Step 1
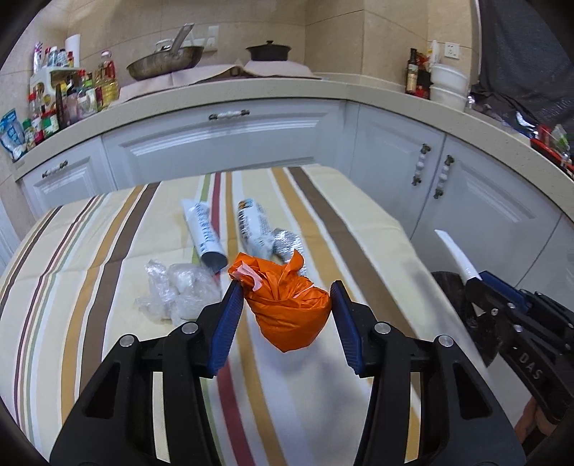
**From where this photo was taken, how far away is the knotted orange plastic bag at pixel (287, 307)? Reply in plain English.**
Roughly 10.1 cm from the viewpoint.

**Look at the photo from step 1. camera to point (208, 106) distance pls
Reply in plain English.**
51.3 cm from the camera.

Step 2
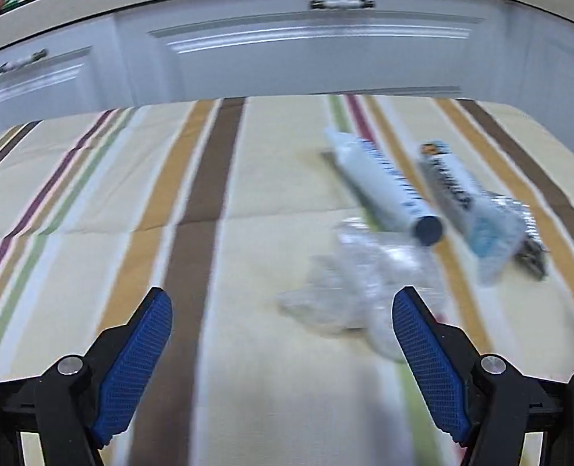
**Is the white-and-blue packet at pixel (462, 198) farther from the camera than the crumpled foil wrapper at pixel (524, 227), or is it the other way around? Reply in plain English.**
Probably the white-and-blue packet.

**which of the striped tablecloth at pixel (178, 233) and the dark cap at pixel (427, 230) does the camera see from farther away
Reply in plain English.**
The striped tablecloth sits farther back.

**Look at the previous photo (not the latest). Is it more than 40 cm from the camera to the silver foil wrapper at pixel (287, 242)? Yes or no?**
no

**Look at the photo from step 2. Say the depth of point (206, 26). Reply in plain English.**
Point (206, 26) sits about 52.2 cm away.

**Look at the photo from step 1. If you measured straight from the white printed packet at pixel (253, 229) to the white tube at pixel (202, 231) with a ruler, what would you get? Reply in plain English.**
About 5.3 cm.

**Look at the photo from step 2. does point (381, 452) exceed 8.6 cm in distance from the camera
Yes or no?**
yes

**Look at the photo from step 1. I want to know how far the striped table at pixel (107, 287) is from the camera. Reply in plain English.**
Approximately 18.3 cm.

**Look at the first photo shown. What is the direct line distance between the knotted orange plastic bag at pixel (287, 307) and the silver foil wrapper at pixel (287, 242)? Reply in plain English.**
12.9 cm

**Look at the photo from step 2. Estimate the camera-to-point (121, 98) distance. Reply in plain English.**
Maybe 56.9 cm.

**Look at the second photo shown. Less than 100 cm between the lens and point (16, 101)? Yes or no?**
yes

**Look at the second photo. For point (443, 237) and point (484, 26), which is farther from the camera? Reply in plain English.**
I think point (484, 26).

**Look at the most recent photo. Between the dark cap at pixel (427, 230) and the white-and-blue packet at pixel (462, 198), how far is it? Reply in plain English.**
My estimate is 4.3 cm.

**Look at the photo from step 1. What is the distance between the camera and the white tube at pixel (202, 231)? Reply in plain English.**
It's about 21.6 cm away.

